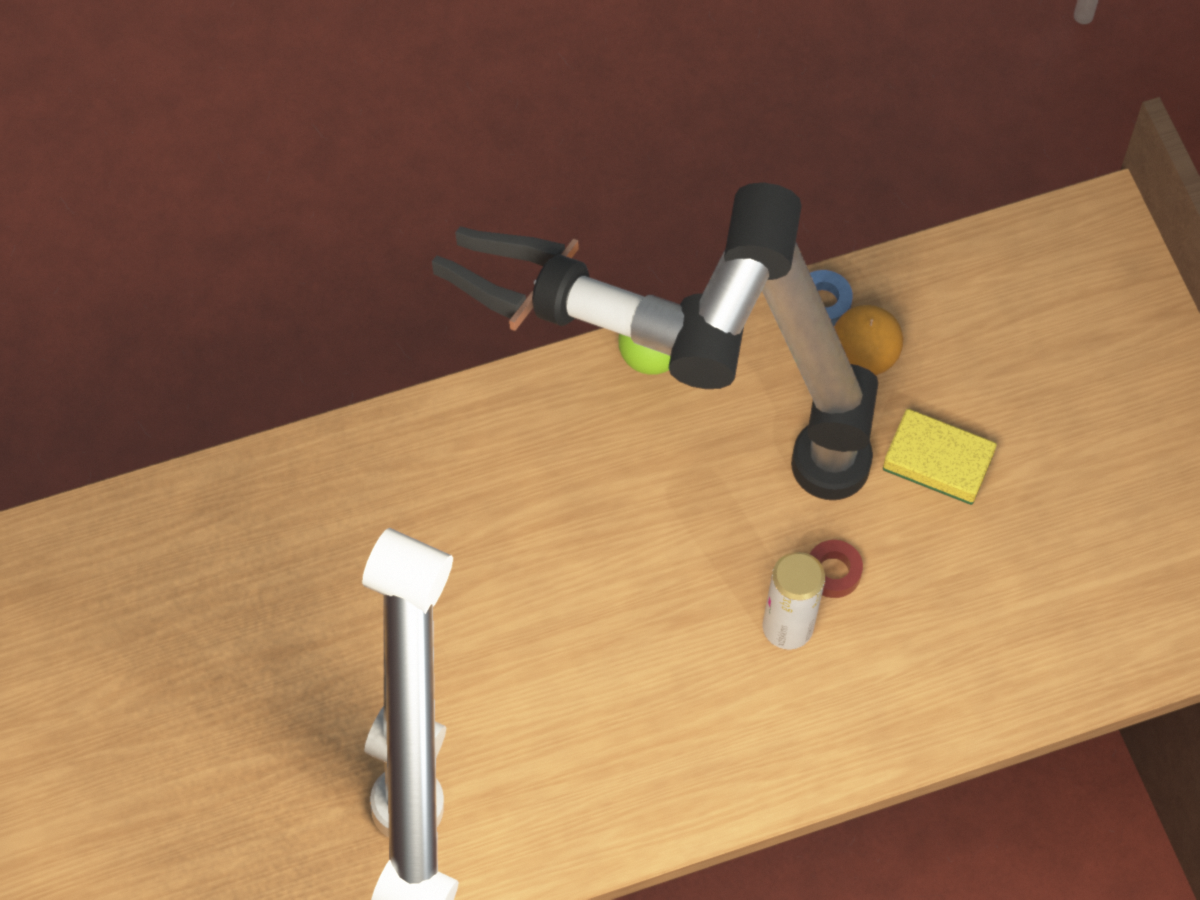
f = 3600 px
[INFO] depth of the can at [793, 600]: 360 cm
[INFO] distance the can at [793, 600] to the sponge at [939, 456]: 29 cm
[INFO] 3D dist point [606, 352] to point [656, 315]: 44 cm
